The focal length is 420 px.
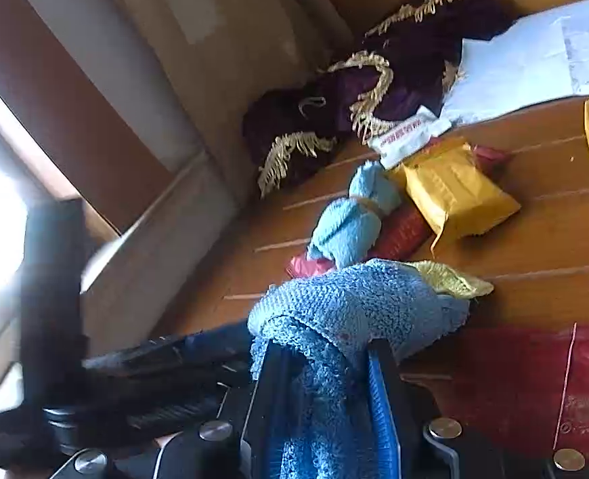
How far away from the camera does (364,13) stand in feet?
2.029

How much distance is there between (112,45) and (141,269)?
28.6cm

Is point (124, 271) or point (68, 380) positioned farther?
point (124, 271)

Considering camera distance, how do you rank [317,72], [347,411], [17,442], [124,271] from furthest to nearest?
[317,72]
[124,271]
[17,442]
[347,411]

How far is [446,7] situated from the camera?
1.531ft

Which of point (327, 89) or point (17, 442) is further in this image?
point (327, 89)

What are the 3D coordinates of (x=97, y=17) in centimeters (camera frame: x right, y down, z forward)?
(-25.8, -28.4, 44.1)

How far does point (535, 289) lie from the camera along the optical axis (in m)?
0.191

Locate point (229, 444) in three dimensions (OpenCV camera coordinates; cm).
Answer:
(-1.3, 3.9, 7.3)

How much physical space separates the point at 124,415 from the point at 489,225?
22.2cm

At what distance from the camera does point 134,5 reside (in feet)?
1.397

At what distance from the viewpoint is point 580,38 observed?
339mm

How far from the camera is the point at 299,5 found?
62.0 centimetres

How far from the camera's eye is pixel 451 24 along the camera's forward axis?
1.560 ft

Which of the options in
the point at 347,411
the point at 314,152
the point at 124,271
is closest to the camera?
the point at 347,411

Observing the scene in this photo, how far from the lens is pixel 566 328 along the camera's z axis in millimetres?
163

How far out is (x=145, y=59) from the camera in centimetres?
48.6

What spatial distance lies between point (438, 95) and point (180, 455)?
1.489 ft

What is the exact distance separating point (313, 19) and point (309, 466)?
0.687 meters

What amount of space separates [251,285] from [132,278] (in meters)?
0.152

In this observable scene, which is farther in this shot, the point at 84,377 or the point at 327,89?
the point at 327,89

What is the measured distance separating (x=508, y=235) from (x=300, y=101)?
1.207ft

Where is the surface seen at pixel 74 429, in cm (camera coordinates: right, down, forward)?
(-8.2, 6.9, 12.6)
